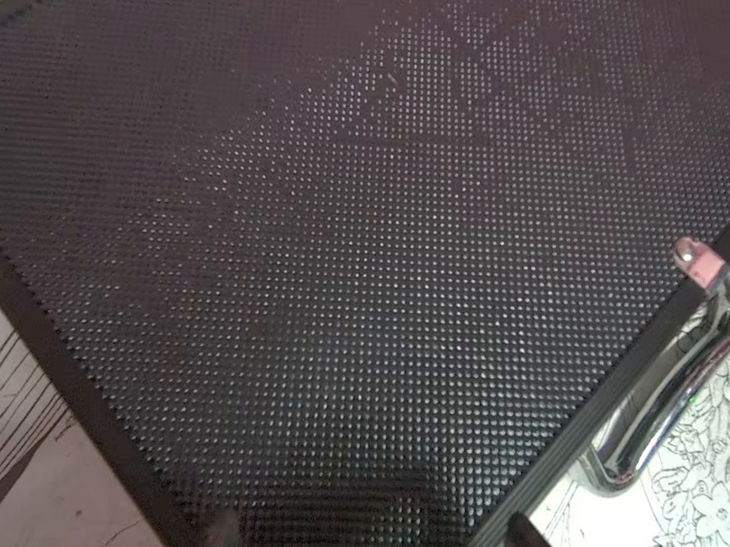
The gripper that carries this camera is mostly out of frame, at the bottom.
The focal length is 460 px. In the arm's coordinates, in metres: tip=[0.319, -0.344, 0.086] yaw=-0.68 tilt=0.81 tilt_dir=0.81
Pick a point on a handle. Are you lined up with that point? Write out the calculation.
Handle: at (613, 464)
Going straight down, the gripper lands at: (368, 530)
Offset right in the image ~ 0.096 m
Offset up in the image ~ 0.010 m
Image right, in the arm's axes = (cos(yaw), sin(yaw)) = (cos(-0.68), sin(-0.68)) = (0.778, -0.629)
Image up, in the arm's axes = (-sin(yaw), cos(yaw)) = (0.629, 0.778)
Move = offset right * image right + offset up * image up = 0.096 * (0.778, -0.629) + 0.010 * (0.629, 0.778) = (0.081, -0.053) m
Target = tip + move = (0.319, -0.344) + (0.081, -0.053) = (0.400, -0.397) m
Distance to move = sqrt(0.081**2 + (-0.053)**2) = 0.097 m
Lined up (within 0.02 m)? 0.097 >= 0.02, so no
